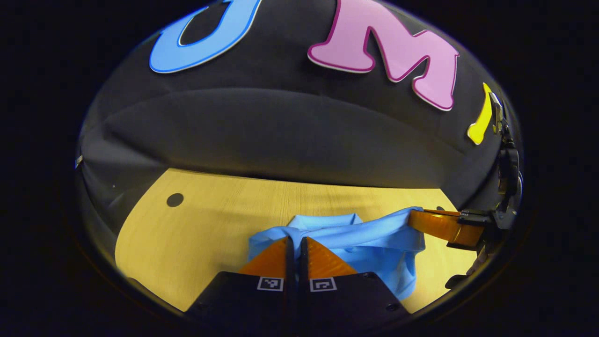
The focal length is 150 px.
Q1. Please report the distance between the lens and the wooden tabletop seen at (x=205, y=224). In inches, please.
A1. 9.9 inches.

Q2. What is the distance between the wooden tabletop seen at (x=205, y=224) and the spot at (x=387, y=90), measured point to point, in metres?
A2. About 0.445 metres apart.

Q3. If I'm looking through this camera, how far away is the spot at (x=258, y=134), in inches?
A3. It's 9.8 inches away.

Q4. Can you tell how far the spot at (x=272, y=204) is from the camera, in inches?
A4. About 13.1 inches.

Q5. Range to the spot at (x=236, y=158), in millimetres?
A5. Its depth is about 299 millimetres.

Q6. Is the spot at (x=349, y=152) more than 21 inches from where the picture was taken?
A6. No

